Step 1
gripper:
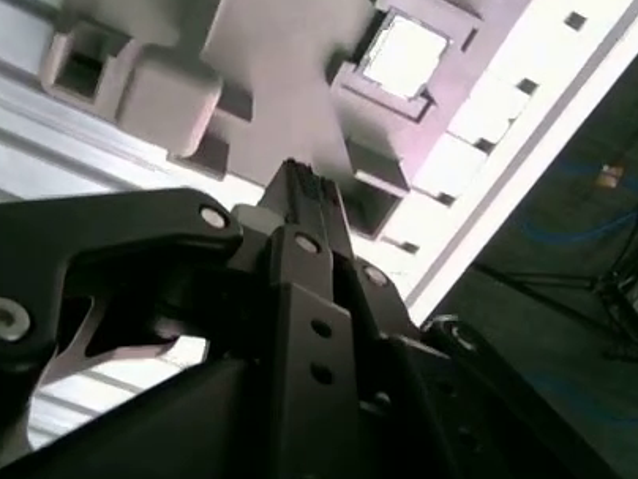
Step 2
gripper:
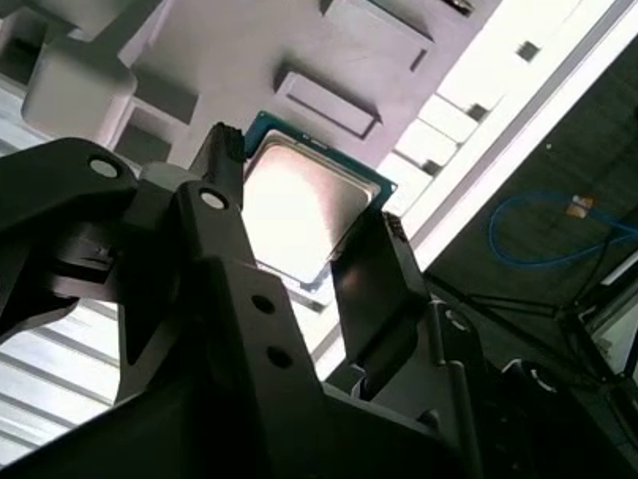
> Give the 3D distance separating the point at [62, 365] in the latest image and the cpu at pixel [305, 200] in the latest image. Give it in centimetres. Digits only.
36.0
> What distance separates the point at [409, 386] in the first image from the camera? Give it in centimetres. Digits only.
9.5
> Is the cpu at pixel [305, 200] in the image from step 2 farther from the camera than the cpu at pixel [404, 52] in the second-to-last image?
no
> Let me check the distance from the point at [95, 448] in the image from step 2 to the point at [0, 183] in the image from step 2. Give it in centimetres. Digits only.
4.5
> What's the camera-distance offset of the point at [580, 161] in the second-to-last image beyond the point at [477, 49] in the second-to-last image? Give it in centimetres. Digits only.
103.1
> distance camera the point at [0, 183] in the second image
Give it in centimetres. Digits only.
8.8
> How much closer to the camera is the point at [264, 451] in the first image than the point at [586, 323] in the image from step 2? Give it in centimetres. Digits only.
134.5
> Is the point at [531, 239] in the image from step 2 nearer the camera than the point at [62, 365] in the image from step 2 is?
no
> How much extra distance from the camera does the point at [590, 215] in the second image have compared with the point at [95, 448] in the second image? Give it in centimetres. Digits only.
133.7
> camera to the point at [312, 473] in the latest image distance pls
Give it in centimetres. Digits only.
6.7
